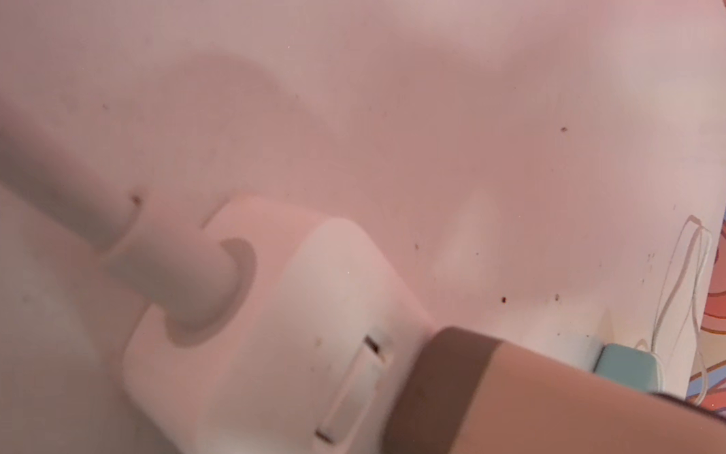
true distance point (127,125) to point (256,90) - 2.4 centimetres
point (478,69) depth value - 13.6 centimetres
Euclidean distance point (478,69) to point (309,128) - 6.6 centimetres
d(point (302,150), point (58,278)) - 4.8 centimetres
